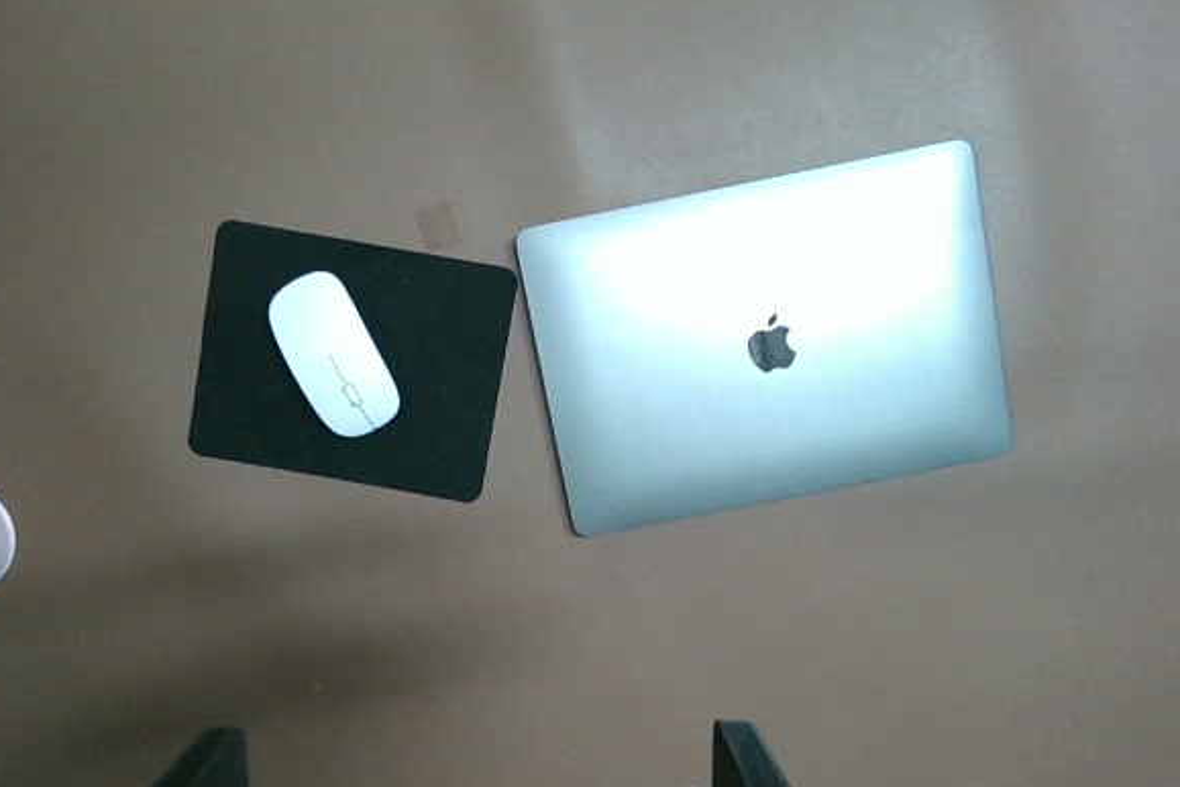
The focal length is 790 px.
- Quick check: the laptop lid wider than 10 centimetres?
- yes
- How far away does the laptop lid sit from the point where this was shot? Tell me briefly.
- Somewhere near 52.3 centimetres.
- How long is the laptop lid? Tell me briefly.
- Maybe 30.0 centimetres.
